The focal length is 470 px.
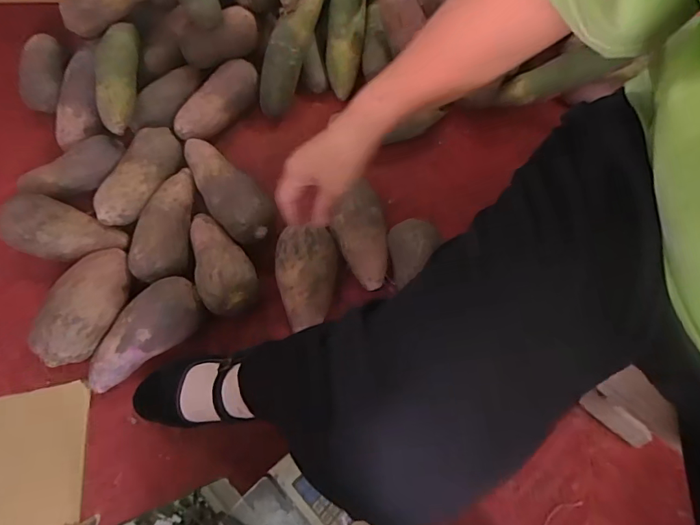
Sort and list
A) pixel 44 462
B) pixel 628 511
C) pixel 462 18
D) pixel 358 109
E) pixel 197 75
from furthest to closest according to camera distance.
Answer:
pixel 197 75 → pixel 628 511 → pixel 358 109 → pixel 462 18 → pixel 44 462

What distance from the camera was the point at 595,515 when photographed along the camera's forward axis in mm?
583

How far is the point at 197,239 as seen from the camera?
653mm

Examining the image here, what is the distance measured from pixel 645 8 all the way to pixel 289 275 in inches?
18.21

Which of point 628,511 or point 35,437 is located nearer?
point 35,437

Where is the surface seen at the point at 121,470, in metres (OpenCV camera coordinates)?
(-0.288, 0.262, 0.587)

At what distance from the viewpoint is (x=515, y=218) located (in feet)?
1.10

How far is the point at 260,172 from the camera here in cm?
76.0

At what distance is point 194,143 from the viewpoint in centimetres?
69.8

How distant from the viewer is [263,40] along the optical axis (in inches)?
29.54

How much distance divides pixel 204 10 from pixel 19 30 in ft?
1.39

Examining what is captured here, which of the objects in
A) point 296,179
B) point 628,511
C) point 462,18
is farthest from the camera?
point 628,511

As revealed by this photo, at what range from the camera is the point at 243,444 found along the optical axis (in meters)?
0.64

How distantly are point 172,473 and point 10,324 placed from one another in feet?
1.10

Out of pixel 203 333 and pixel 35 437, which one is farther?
pixel 203 333

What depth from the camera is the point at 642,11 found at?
0.801 ft

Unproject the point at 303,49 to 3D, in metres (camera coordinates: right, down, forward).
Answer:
(-0.073, -0.336, 0.731)

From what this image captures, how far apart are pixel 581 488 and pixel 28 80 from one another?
1.00m

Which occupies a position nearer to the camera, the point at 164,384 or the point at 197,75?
the point at 164,384

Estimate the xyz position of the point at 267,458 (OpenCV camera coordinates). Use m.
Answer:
(-0.112, 0.266, 0.632)

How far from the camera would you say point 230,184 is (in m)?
0.65

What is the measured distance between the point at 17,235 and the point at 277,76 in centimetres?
43.8

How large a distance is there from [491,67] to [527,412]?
26.1cm
